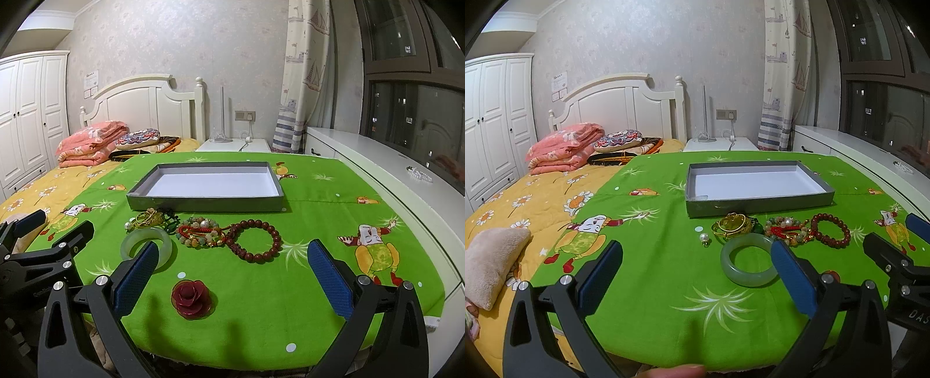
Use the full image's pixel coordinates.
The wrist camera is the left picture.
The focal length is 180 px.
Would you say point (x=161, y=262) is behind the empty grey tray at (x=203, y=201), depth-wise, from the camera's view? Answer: No.
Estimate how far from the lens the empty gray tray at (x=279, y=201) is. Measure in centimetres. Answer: 29.9 centimetres, roughly.
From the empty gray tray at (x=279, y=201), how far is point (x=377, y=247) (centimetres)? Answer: Around 19.4 centimetres.
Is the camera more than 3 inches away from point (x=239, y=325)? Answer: Yes.
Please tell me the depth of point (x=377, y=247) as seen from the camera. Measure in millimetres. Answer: 210 millimetres.
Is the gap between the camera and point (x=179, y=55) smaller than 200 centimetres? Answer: Yes.
